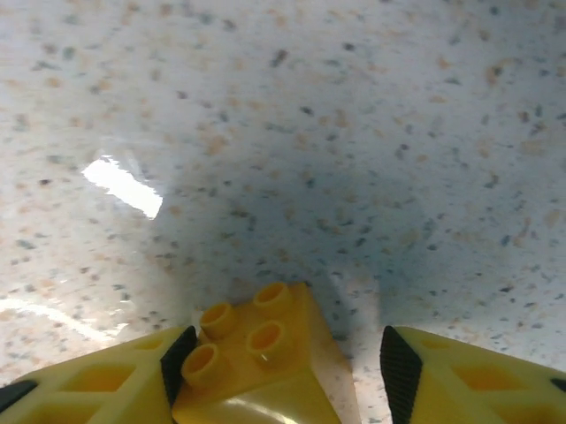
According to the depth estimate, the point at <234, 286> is ten centimetres from the camera.
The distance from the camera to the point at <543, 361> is ten centimetres.
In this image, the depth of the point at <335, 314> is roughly ten centimetres.
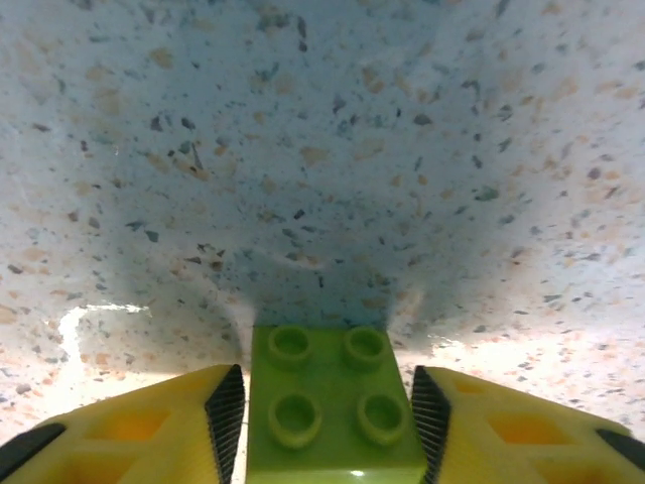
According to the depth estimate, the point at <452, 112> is six centimetres from the camera.
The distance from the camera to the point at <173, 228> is seven centimetres.
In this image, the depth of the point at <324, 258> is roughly eight centimetres.
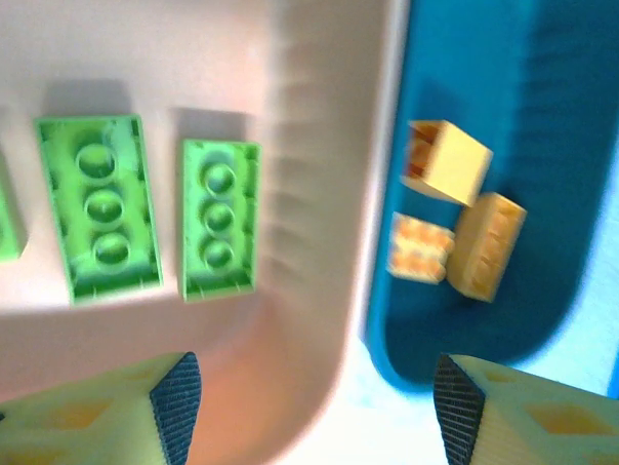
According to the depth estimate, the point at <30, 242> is fourteen centimetres from the camera.
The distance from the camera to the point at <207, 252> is seventeen centimetres.
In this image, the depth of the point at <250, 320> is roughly nineteen centimetres.
